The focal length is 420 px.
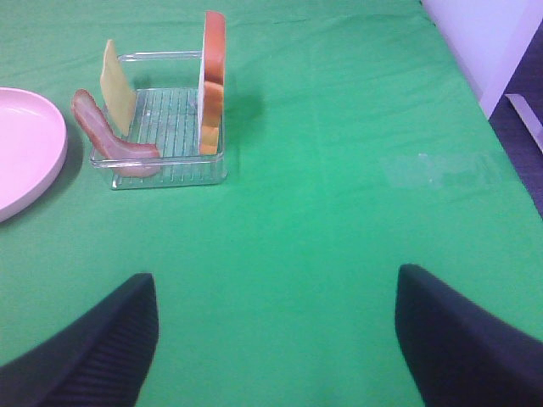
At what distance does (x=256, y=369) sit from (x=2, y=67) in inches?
21.30

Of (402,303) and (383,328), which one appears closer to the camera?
(402,303)

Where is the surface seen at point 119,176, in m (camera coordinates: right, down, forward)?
(-0.164, -0.013, 0.460)

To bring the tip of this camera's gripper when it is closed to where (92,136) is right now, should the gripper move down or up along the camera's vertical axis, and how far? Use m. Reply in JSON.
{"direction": "up", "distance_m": 0.085}

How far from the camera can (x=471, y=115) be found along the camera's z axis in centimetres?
54.5

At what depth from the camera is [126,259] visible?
1.326 ft

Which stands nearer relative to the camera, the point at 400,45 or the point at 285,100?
the point at 285,100

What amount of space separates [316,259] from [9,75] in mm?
488

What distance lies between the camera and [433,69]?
608mm

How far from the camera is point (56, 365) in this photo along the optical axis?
0.241 feet

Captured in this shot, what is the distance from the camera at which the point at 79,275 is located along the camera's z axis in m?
0.393

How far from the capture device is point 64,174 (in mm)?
472

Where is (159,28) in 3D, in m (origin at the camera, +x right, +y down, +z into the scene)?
(-0.174, -0.250, 0.666)

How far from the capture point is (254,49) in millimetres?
633

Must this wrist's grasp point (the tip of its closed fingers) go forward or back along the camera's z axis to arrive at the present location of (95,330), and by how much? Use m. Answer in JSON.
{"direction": "back", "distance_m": 0.035}

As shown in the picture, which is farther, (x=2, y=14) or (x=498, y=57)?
(x=2, y=14)

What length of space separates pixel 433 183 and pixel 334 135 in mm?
127

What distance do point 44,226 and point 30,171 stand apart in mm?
79

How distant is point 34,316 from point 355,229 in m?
0.303

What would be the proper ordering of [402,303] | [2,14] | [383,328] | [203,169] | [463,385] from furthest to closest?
1. [2,14]
2. [203,169]
3. [383,328]
4. [402,303]
5. [463,385]

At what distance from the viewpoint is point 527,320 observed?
371 millimetres

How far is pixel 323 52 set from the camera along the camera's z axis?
63.3 centimetres

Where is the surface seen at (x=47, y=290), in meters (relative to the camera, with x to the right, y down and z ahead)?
(-0.201, 0.091, 0.383)

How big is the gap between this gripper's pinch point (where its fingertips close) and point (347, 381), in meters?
0.254

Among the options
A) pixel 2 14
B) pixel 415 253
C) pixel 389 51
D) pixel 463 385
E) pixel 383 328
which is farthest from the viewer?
pixel 2 14

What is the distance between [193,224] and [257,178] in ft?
0.292

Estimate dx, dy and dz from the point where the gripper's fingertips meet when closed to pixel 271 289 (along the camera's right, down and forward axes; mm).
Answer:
(-1, 60, 265)
